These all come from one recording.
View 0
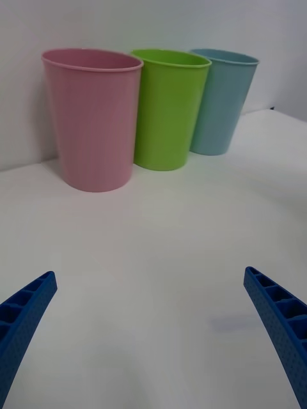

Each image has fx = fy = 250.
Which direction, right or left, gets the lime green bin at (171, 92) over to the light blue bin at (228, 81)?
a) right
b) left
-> a)
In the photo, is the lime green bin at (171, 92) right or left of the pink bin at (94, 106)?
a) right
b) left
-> a)
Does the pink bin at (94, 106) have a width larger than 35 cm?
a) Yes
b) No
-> b)
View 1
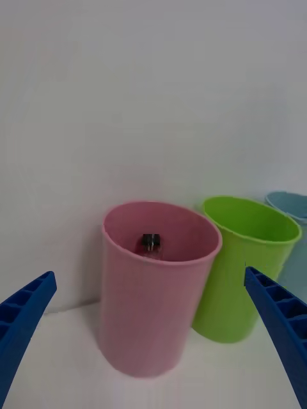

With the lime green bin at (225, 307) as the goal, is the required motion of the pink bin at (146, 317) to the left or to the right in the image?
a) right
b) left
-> a)
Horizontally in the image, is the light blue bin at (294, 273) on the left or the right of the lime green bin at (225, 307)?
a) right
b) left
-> a)
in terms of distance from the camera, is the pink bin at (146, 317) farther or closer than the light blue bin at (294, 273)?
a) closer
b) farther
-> a)
